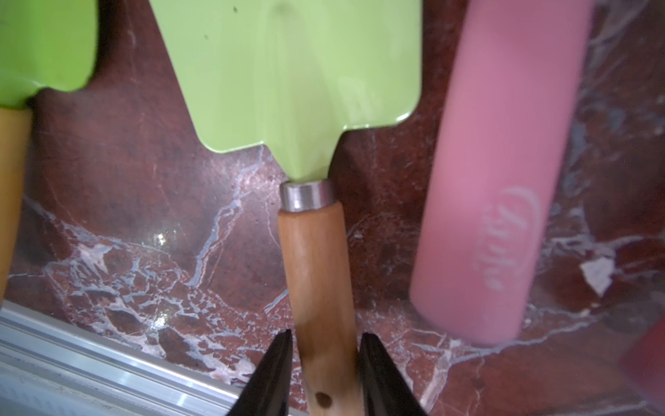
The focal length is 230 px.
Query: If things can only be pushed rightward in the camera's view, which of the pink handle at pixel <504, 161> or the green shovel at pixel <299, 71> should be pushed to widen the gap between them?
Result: the pink handle
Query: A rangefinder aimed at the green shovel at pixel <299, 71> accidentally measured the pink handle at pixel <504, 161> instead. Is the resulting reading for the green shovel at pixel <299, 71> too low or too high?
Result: too low
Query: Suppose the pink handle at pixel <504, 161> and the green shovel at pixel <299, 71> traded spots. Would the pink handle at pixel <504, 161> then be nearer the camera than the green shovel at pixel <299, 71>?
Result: no
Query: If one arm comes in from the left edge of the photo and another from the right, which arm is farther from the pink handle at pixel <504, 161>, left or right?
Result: left
